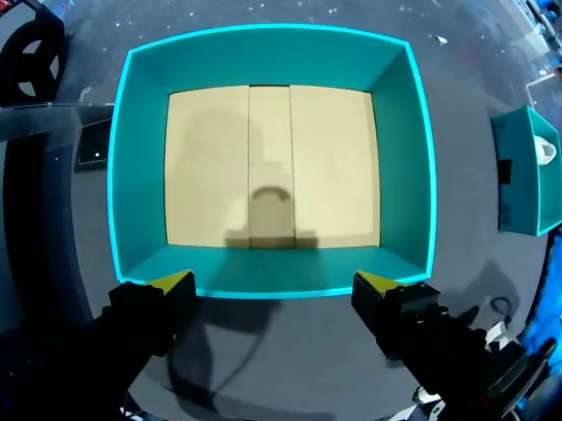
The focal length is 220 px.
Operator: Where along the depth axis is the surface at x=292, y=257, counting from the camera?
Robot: Close to 29.9 cm.
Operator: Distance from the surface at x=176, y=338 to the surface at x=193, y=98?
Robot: My estimate is 46.0 cm.
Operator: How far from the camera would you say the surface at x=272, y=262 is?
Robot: Depth: 28.1 cm.
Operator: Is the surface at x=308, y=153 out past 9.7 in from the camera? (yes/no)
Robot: yes
